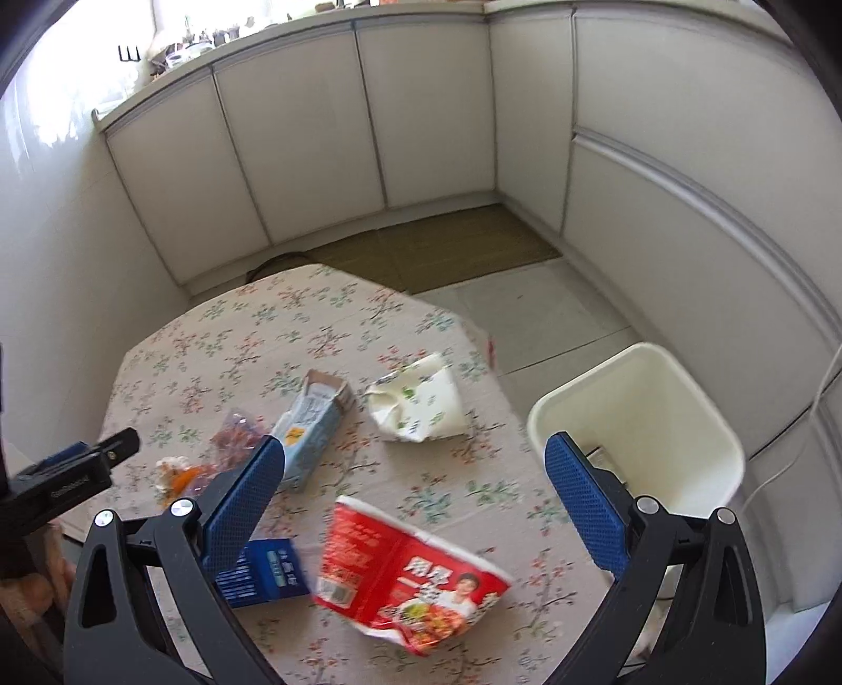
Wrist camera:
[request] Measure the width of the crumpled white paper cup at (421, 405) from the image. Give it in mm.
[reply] Looks like 82 mm.
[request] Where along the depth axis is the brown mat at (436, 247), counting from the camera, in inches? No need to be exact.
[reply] 38 in.
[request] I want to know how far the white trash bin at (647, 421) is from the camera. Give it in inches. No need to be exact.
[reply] Maybe 14 in.
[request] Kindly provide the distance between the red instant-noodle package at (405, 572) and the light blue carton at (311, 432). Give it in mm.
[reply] Approximately 148 mm.
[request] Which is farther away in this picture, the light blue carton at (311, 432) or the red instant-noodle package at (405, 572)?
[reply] That's the light blue carton.
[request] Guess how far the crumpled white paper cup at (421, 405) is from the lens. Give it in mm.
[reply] Roughly 290 mm from the viewpoint.
